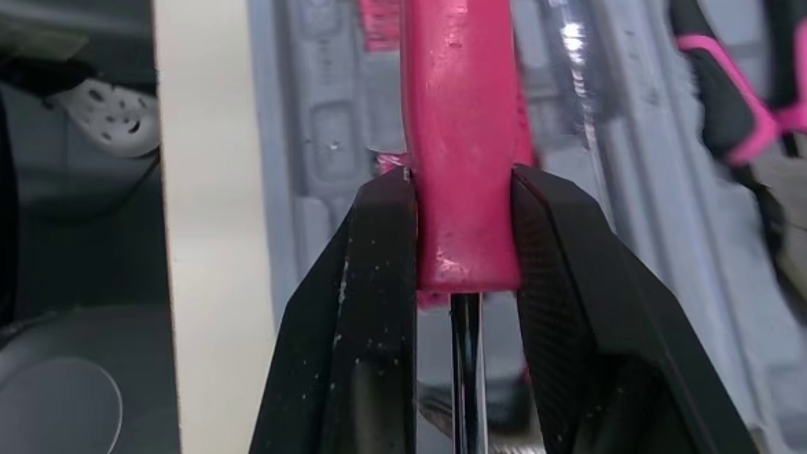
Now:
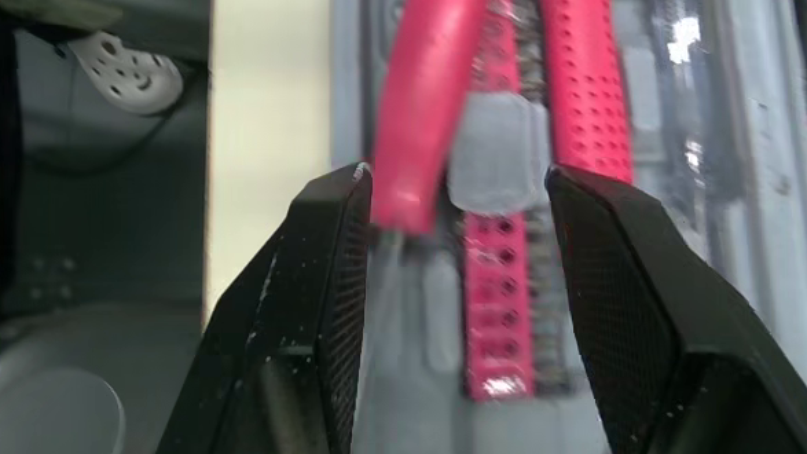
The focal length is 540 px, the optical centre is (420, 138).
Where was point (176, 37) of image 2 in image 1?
[138, 60]
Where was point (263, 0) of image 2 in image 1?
[195, 0]
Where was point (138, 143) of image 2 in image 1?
[132, 183]
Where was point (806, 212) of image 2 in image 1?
[677, 118]
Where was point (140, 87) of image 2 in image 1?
[130, 130]
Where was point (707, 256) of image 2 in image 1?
[596, 167]
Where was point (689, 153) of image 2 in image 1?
[576, 83]
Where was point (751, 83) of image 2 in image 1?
[617, 14]
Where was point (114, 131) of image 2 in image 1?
[108, 174]
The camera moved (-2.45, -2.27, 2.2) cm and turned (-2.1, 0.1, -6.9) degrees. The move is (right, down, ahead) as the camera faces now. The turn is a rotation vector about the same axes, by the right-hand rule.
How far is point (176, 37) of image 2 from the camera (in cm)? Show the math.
In image 1: (138, 60)
Lens distortion: small
Without the rotation = (138, 60) rotated by (2.1, -0.1, 6.9) degrees = (147, 6)
Shift in y = 6 - 37 = -31 px
Pixels from centre = 6 - 138 = -132 px
Depth = (focal length * move down - pixels from centre * move ahead) / shift = (540 * (-2.27) - (-132) * 2.2) / (-31) = (-1225.8 - (-290.4)) / (-31) = -935.4 / (-31) = 30.2 cm
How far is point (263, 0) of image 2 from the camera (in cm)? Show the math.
In image 1: (195, 0)
Lens distortion: small
Without the rotation = (195, 0) rotated by (2.1, -0.1, 6.9) degrees = (211, -48)
Shift in x = 211 - 263 = -52 px
Pixels from centre = 211 - 420 = -209 px
Depth = (focal length * move right - pixels from centre * move ahead) / shift = (540 * (-2.45) - (-209) * 2.2) / (-52) = (-1323 - (-459.8)) / (-52) = -863.2 / (-52) = 16.6 cm
